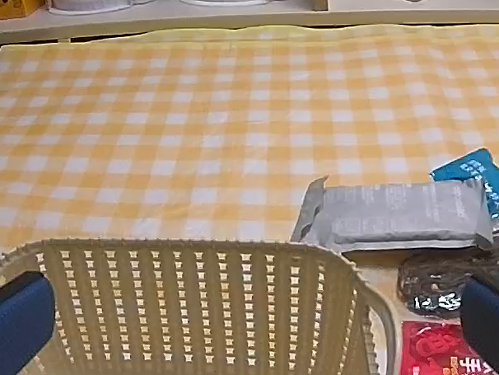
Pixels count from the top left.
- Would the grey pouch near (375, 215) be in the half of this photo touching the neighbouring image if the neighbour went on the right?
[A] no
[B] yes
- B
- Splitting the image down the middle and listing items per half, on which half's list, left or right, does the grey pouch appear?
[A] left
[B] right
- B
